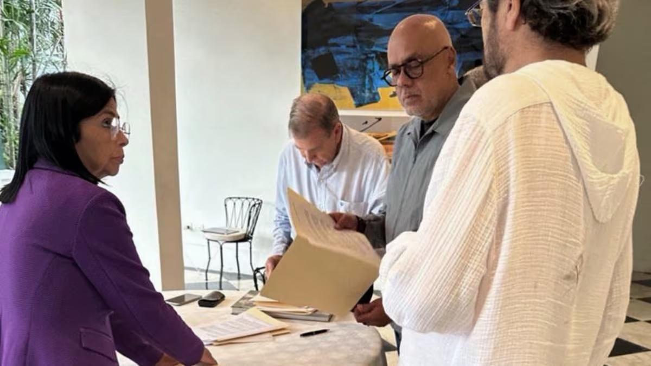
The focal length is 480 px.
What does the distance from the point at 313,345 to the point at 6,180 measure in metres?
2.78

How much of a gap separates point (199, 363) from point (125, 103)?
1.88m

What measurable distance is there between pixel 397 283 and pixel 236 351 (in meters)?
0.70

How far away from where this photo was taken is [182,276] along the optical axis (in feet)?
9.48

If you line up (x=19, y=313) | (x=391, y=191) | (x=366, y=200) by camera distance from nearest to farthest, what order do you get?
(x=19, y=313), (x=391, y=191), (x=366, y=200)

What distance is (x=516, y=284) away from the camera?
64 cm

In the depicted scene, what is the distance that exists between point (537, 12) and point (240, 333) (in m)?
1.05

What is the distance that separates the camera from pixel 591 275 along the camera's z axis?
72 cm

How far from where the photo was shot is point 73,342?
0.88 meters

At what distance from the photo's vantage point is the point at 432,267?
0.65 metres

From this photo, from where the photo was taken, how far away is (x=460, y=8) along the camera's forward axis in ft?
12.4

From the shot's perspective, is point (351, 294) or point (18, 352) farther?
point (351, 294)

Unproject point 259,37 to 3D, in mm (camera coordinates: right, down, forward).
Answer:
(-600, -1328, 4375)

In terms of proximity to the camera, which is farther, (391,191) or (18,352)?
(391,191)

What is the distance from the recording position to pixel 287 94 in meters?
4.35

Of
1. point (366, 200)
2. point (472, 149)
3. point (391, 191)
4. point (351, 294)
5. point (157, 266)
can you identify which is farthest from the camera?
point (157, 266)

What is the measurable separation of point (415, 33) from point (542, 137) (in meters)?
0.84

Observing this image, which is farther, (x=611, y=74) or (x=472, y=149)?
(x=611, y=74)

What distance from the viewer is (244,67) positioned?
14.6ft

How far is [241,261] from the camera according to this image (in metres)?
4.77

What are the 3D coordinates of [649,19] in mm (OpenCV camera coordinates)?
(3028, -1525, 4492)

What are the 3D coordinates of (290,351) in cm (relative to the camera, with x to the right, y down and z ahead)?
(-9, 43, 124)

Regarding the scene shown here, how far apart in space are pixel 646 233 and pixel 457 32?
2.86 meters
